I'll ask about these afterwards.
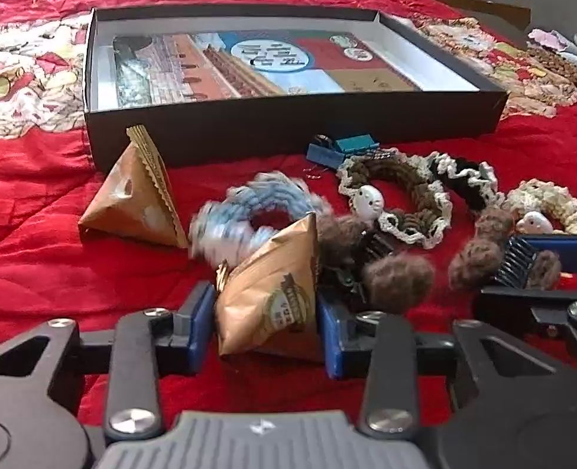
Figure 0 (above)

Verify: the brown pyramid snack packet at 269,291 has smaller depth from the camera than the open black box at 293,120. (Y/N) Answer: Y
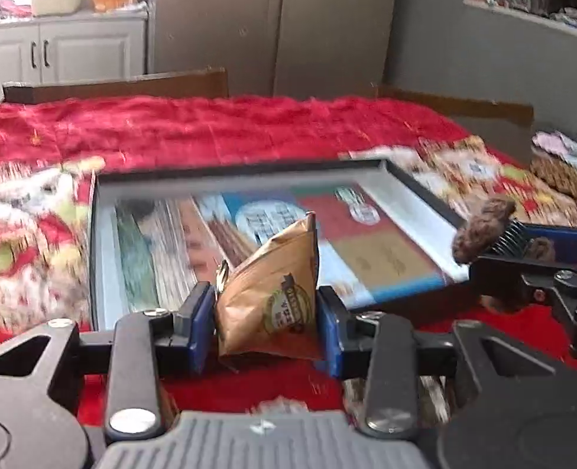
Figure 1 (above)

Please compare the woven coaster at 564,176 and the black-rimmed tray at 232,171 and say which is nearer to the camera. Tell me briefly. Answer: Closer: the black-rimmed tray
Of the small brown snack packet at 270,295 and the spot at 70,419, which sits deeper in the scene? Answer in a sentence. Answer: I think the small brown snack packet at 270,295.
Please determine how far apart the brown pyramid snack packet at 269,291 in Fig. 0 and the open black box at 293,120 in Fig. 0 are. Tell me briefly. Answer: Roughly 0.154 metres in a straight line.
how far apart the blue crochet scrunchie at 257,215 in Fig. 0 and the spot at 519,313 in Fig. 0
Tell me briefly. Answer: Somewhere around 0.135 metres.
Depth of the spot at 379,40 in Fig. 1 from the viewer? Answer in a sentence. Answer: It's 1.596 metres away.
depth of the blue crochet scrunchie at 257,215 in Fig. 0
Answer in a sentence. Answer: It's roughly 0.225 metres from the lens.
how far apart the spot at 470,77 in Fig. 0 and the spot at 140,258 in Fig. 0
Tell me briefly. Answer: Straight line: 0.322 metres.
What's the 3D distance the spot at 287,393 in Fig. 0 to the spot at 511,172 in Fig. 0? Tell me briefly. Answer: Around 0.249 metres.
